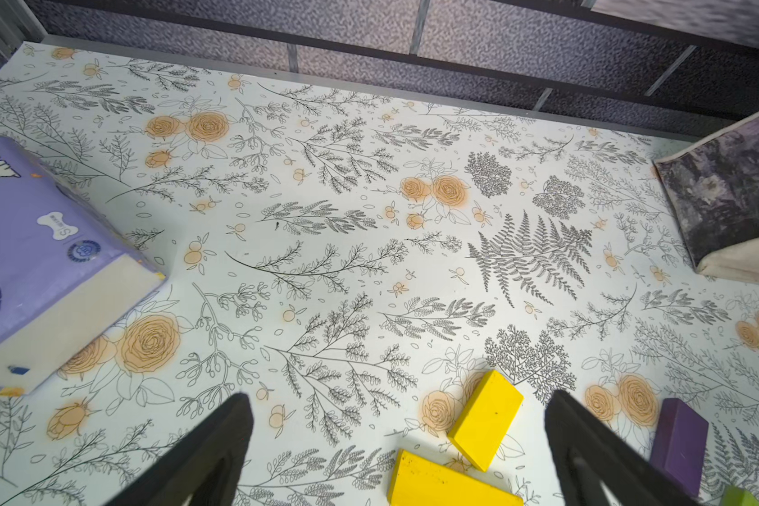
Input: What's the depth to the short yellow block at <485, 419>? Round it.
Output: 23cm
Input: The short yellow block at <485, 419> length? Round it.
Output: 6cm
